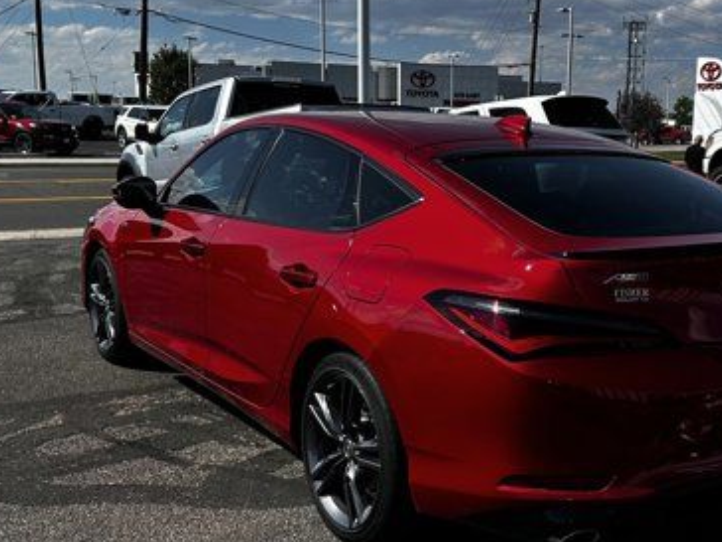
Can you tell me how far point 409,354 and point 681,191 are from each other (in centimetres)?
136

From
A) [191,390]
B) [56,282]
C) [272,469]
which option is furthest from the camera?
[56,282]

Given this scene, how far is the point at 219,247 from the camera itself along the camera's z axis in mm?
4268

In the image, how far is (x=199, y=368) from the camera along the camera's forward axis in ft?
14.7

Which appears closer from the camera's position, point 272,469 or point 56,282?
point 272,469

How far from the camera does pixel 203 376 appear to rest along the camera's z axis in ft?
14.6

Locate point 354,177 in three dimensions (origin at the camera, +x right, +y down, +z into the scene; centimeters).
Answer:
(-2, -35, 367)

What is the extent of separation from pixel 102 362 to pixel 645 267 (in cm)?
406

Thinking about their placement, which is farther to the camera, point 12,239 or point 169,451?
point 12,239

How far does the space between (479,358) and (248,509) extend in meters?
1.44

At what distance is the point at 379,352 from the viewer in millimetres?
3085

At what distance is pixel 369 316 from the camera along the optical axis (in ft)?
10.4

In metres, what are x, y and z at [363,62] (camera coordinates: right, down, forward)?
(0.08, -4.73, 22.06)

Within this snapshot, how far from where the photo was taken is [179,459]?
4311 mm

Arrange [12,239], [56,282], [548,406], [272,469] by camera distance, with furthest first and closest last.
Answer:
[12,239] → [56,282] → [272,469] → [548,406]

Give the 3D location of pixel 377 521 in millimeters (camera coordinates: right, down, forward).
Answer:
(58, 824, 3198)

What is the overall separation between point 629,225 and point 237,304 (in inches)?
67.7

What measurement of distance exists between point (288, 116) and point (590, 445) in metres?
2.30

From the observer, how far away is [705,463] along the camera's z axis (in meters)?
2.74

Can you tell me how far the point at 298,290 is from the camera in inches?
141

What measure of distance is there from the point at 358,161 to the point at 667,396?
1542 millimetres

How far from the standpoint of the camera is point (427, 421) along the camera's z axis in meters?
2.94
